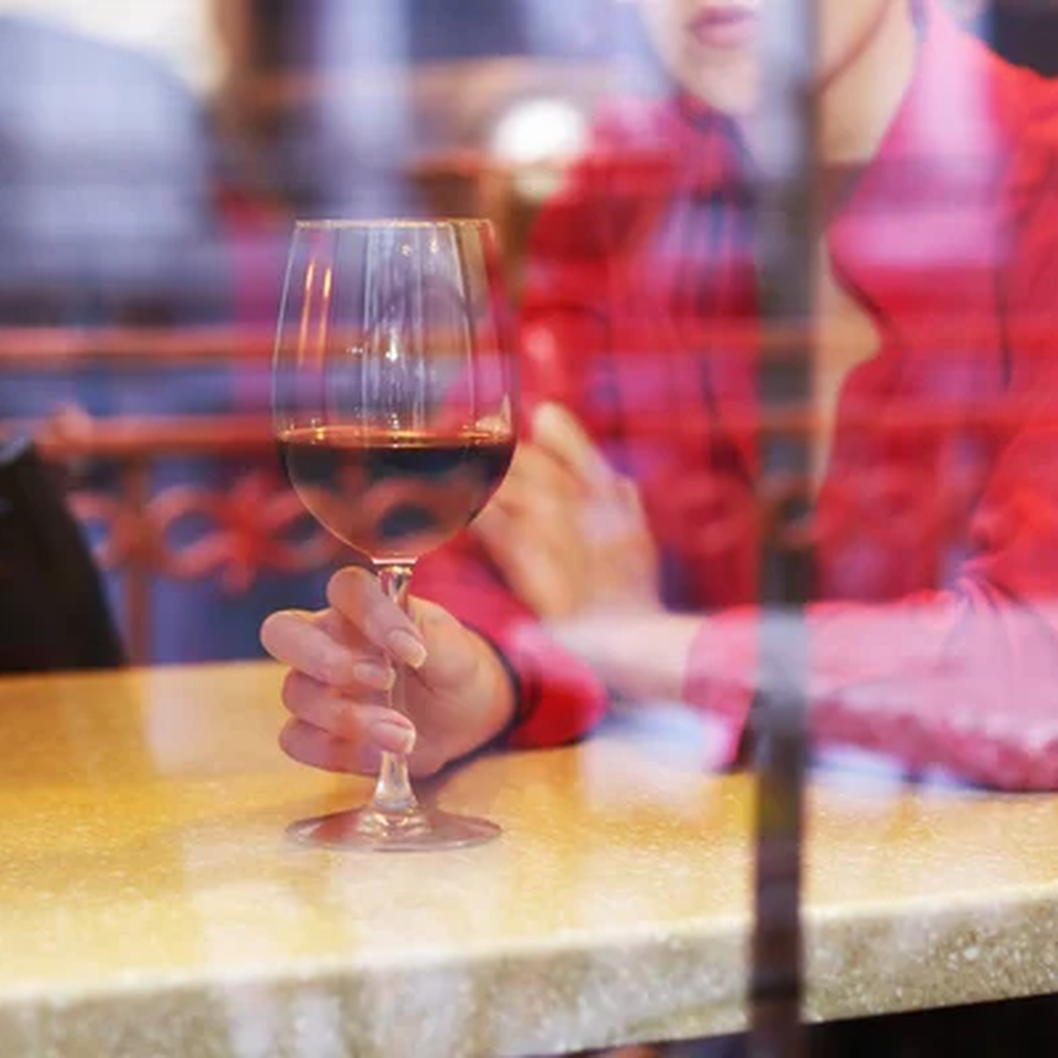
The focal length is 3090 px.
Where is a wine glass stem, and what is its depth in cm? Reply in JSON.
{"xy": [395, 763], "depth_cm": 107.6}
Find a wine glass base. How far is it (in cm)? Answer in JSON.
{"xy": [392, 831], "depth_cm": 105.1}
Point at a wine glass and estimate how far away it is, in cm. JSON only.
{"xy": [395, 432], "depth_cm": 101.9}
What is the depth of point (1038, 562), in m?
1.281
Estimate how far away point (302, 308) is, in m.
1.040
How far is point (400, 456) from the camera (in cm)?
102.4
